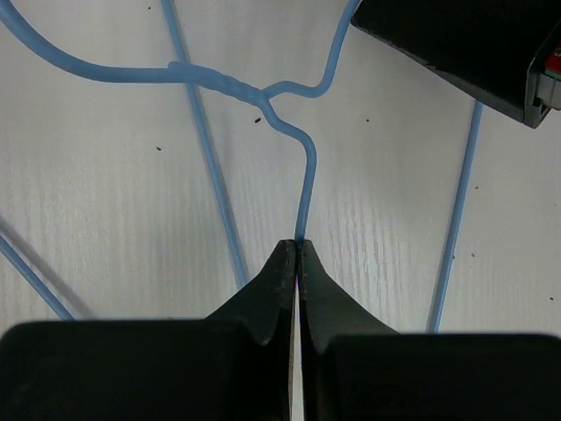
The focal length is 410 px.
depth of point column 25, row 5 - 17.7 centimeters
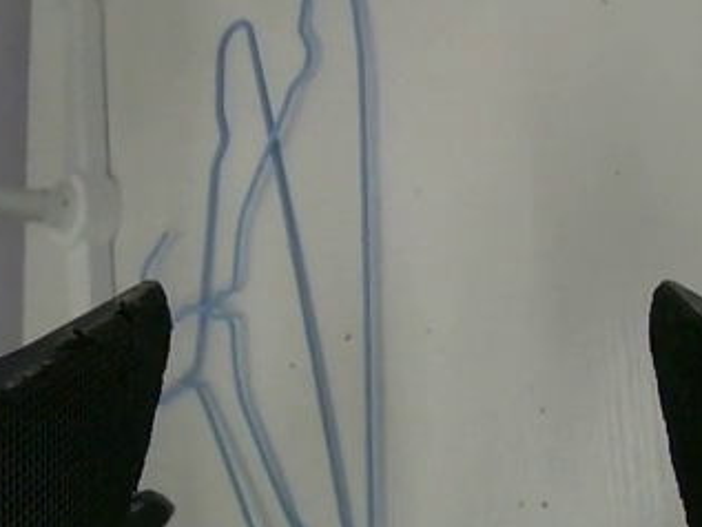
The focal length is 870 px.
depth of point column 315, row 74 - 48.6 centimeters
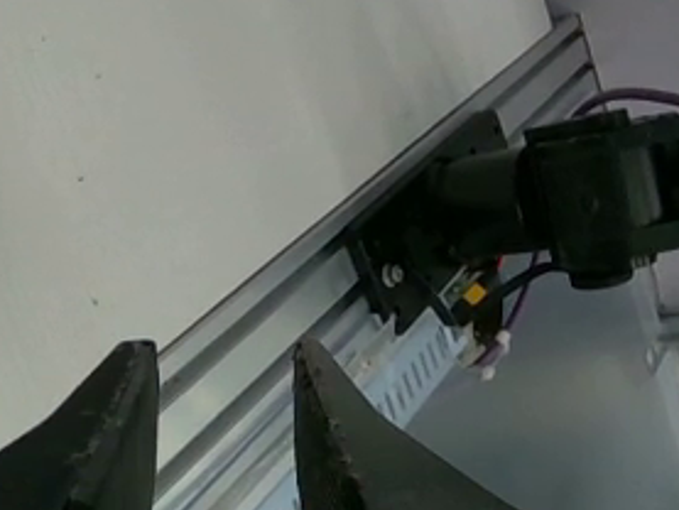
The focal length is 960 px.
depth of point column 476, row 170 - 56.3 centimeters
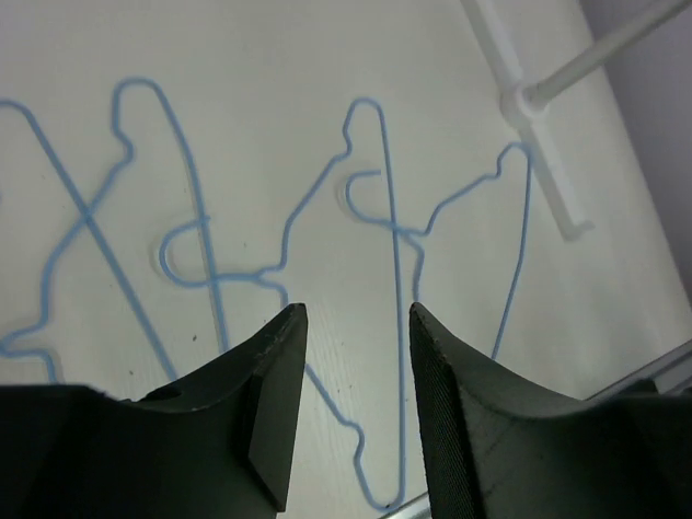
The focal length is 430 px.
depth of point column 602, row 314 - 53.9 centimeters
